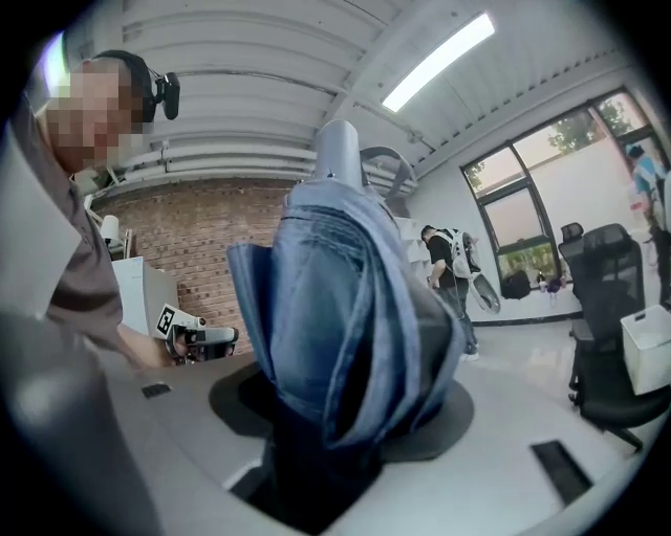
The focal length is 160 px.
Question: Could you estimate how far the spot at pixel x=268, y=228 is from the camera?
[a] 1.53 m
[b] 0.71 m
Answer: a

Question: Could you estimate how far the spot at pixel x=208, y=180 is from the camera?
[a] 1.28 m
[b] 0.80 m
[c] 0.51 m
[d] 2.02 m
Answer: a

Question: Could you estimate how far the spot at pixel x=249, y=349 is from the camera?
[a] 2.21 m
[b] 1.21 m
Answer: b

